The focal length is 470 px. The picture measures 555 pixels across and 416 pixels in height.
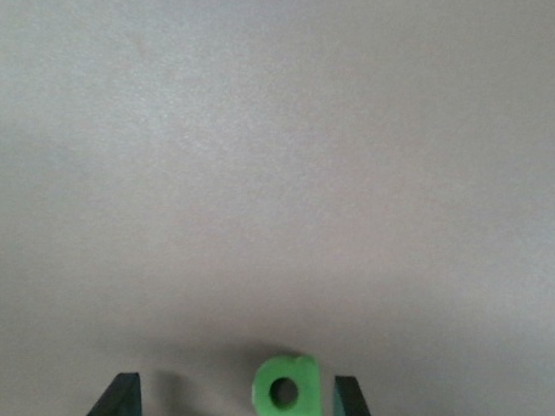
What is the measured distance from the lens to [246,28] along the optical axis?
6.94 inches

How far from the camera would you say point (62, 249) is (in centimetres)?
17.5

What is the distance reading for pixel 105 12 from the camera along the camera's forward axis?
0.582ft

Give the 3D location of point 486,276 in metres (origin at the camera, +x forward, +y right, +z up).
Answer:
(0.172, 0.076, -0.025)

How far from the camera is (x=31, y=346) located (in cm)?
17.4

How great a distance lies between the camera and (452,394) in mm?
171

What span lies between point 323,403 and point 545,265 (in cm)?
9.6

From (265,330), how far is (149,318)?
0.144ft

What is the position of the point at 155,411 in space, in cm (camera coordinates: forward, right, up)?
(17.2, -4.6, -7.6)

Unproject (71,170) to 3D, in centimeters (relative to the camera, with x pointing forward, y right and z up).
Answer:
(17.6, -7.7, 1.4)

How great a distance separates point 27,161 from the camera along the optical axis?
6.93 inches

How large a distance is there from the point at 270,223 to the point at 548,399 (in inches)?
4.76

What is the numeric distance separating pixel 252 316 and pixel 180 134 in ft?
0.238

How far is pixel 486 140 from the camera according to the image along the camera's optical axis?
173 millimetres

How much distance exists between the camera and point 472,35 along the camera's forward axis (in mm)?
175

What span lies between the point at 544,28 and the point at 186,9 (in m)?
0.131

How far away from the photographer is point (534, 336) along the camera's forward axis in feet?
0.561

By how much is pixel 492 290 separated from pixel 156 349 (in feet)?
0.413
